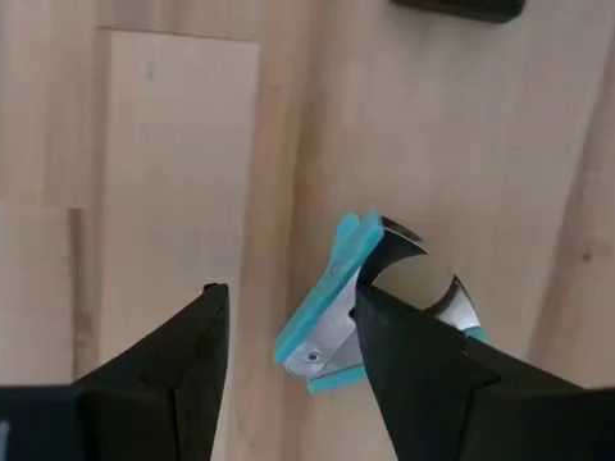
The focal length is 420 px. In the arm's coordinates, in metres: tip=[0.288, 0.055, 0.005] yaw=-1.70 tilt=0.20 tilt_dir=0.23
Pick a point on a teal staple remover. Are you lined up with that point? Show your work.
Teal staple remover: at (329, 328)
Spot straight below the gripper: (295, 283)
Gap right in the image ≈ 0.010 m
Gap up in the image ≈ -0.009 m
Image right, in the arm's axes = (cos(yaw), sin(yaw)) = (cos(-1.70), sin(-1.70)) = (-0.129, -0.992)
Image up, in the arm's axes = (-sin(yaw), cos(yaw)) = (0.992, -0.129)
Move = gap right · image right + gap up · image up = 0.010 · (-0.129, -0.992) + (-0.009) · (0.992, -0.129) = (-0.010, -0.009) m
Target = tip + move = (0.288, 0.055) + (-0.010, -0.009) = (0.278, 0.046) m
Length of the move = √((-0.010)² + (-0.009)²) = 0.013 m
Lined up (within 0.02 m)? 0.013 < 0.02, so yes
